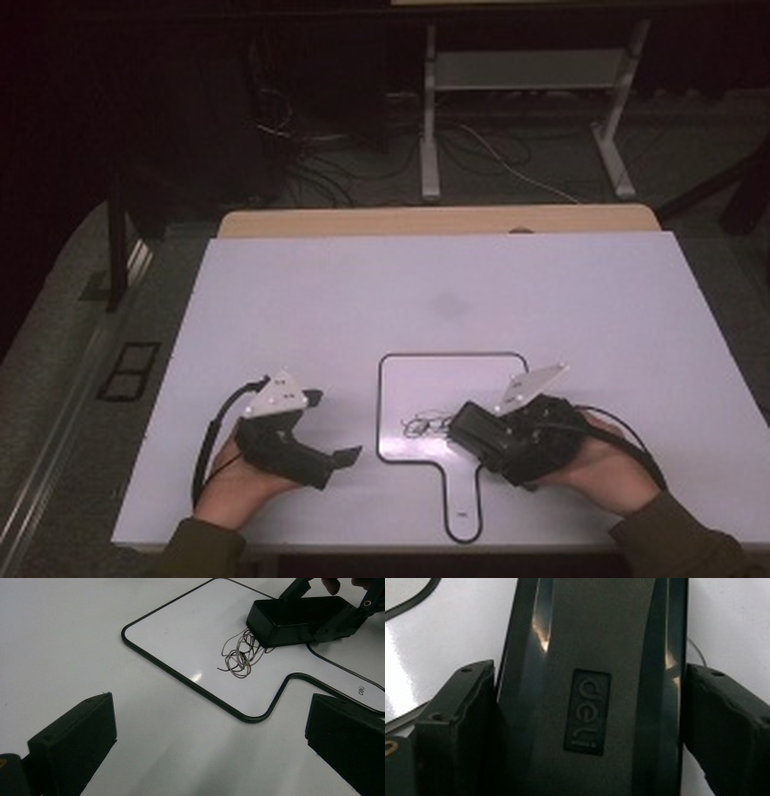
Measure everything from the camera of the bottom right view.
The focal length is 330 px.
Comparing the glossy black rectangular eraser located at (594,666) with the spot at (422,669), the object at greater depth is the spot at (422,669).
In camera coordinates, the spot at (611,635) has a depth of 3.2 inches.
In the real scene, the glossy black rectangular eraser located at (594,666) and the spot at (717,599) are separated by 2.8 inches, point to point.
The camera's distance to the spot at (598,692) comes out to 3.1 inches.
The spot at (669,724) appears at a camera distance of 3.1 inches.
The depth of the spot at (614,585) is 3.3 inches.
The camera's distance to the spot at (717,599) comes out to 5.0 inches.
